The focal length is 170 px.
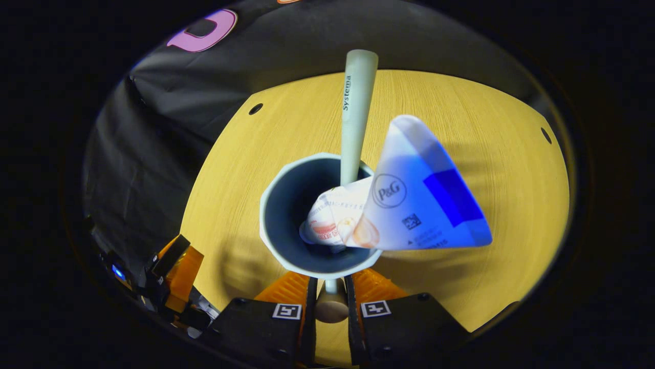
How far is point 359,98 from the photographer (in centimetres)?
6.2

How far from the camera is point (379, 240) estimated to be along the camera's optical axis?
0.209 feet

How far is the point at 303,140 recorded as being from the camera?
274 mm

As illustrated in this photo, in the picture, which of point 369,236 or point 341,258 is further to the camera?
point 341,258

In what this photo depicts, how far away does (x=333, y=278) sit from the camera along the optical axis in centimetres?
7.1

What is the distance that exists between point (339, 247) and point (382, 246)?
5.1 centimetres

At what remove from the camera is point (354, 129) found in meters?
0.073

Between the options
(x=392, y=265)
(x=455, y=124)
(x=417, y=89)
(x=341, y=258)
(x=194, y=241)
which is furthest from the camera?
(x=194, y=241)

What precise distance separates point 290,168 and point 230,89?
60.8 cm

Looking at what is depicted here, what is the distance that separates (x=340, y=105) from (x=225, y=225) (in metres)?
0.345

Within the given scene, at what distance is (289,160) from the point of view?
26.6cm

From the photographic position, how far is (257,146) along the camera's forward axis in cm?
32.2

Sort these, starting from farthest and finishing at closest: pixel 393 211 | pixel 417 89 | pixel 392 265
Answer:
1. pixel 417 89
2. pixel 392 265
3. pixel 393 211

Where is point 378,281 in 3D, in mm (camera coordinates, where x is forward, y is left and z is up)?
(88, -33, -68)

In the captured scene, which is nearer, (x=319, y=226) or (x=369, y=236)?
(x=369, y=236)

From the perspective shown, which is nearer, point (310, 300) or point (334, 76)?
point (310, 300)

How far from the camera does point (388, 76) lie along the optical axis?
0.278 meters

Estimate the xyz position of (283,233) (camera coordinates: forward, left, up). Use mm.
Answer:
(99, 29, -33)

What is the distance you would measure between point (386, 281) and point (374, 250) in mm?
37

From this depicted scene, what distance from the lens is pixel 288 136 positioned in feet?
0.963

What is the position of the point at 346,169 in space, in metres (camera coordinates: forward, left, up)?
(0.087, -0.009, 0.012)

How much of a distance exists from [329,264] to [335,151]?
0.613ft

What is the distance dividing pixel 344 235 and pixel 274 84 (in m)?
0.600
